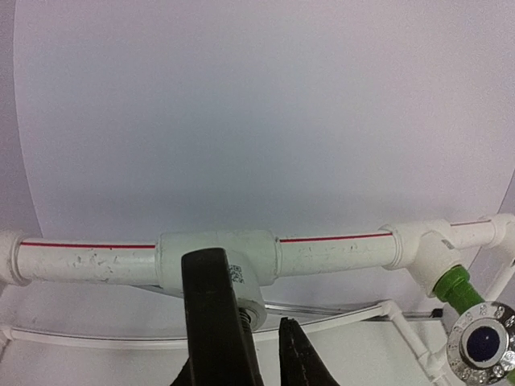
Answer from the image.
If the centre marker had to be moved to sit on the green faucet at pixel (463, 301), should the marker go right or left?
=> right
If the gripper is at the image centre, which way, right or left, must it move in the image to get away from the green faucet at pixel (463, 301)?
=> left
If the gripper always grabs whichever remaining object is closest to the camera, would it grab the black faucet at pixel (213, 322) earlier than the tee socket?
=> yes
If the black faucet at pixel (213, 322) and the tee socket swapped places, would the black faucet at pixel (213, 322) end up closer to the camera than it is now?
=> no
